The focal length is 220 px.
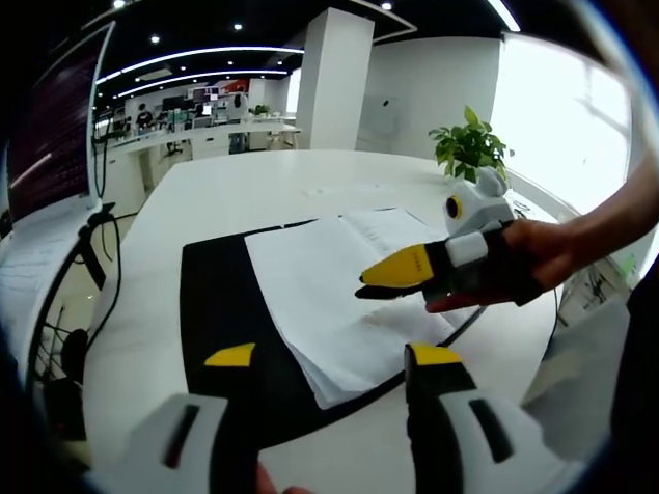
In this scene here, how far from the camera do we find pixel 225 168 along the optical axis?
2.270ft

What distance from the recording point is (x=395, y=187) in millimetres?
683

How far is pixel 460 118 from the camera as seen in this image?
6.374ft

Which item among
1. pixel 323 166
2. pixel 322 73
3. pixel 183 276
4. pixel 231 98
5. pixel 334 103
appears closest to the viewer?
pixel 183 276

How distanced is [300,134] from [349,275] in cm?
300.2

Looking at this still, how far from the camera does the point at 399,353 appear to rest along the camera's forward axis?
20.5 cm

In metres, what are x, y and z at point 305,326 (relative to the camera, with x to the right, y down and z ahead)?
(-0.026, 0.087, 0.227)

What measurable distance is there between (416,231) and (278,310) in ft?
1.04

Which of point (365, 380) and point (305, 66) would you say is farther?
point (305, 66)

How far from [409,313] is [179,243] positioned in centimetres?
38.2

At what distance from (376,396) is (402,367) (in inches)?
1.65

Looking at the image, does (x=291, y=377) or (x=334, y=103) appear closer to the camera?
(x=291, y=377)

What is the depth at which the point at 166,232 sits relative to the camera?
34.0 cm

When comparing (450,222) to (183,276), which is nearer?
(450,222)

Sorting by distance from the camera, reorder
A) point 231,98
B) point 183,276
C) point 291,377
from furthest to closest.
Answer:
point 231,98
point 183,276
point 291,377

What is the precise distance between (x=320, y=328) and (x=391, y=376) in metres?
0.09

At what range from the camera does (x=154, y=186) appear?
228.4cm

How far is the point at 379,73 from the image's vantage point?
267.0 centimetres

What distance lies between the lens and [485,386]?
6.51 inches

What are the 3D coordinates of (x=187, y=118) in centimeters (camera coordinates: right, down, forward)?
(-348.3, -312.4, 381.1)

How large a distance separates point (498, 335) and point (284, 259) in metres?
0.34

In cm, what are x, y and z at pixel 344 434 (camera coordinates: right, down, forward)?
(1.2, 16.1, 13.6)

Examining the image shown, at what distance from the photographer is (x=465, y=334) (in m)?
0.23
